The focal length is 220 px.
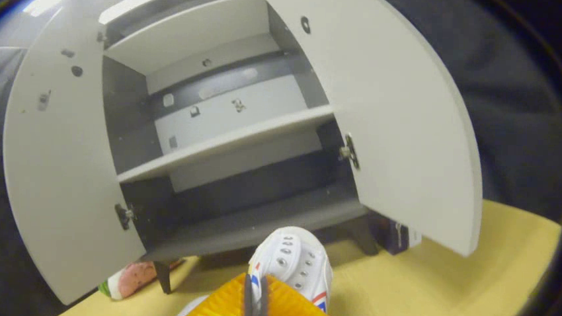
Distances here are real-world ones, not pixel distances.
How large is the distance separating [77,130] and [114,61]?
37.4 cm

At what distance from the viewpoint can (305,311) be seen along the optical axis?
0.267 feet

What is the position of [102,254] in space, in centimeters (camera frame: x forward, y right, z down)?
(21.3, -28.5, 16.6)

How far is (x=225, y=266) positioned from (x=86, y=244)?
338 mm

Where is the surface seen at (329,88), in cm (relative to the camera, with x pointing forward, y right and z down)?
(33.7, 8.4, -13.4)

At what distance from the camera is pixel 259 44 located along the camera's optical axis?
0.66 meters

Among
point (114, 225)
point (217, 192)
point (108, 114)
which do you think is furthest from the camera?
point (217, 192)

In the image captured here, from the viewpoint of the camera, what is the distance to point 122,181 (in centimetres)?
34.8

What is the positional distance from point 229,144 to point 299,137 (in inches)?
11.65

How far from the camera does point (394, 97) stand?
181 mm

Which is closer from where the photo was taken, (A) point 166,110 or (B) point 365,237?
(B) point 365,237

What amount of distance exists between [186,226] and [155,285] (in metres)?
0.21

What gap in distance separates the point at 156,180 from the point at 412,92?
59.2cm

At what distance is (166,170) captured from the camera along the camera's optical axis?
46.4 cm

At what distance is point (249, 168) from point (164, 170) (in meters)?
0.25

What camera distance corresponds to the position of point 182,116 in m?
0.65

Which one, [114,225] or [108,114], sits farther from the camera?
[108,114]

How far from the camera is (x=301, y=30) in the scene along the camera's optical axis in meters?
0.32

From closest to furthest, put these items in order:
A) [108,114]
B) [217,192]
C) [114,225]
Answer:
1. [114,225]
2. [108,114]
3. [217,192]

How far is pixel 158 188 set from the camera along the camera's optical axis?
0.50 meters

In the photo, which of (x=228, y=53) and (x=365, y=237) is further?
(x=228, y=53)

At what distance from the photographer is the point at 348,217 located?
1.086ft

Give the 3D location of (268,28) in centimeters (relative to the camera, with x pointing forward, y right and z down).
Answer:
(61.9, -2.4, -52.6)
